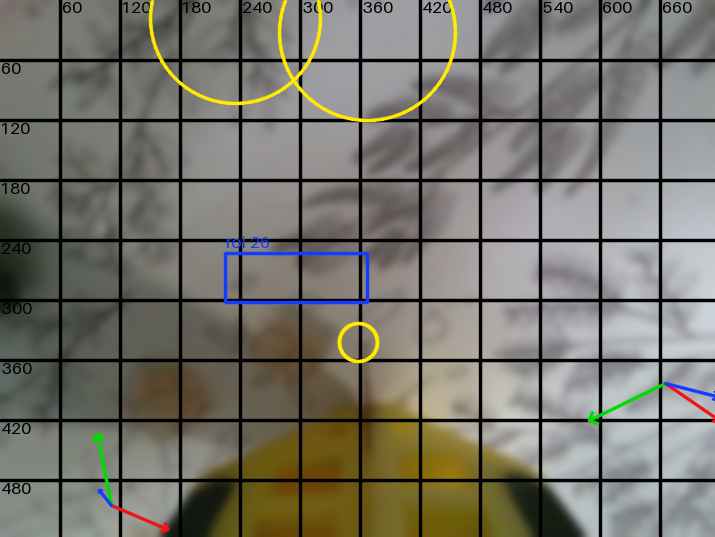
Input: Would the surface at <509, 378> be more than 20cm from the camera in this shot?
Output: No.
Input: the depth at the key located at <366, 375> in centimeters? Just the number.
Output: 9.1
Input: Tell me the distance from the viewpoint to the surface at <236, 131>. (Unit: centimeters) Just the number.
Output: 7.5
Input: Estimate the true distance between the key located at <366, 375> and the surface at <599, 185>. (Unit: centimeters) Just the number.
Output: 5.8
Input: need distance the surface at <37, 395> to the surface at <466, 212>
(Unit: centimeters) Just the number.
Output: 9.5
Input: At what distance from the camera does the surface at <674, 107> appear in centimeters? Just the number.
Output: 7.6
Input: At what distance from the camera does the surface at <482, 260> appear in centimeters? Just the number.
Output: 8.4
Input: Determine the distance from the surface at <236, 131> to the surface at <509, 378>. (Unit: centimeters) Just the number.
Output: 7.4
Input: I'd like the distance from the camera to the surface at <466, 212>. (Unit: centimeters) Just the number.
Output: 8.1
